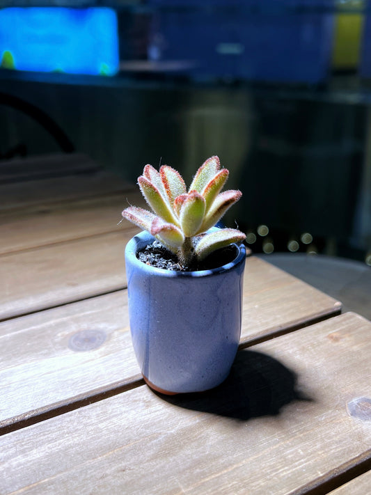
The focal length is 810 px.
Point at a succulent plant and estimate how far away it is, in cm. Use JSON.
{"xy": [186, 211], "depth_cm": 40.7}
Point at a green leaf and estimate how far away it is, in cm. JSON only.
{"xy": [218, 241], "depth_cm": 42.1}
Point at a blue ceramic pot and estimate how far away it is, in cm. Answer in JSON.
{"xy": [184, 321], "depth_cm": 42.2}
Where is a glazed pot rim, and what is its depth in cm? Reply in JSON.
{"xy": [172, 273], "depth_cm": 41.4}
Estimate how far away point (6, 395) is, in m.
0.448
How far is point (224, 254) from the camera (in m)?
0.447
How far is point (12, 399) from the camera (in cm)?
44.4
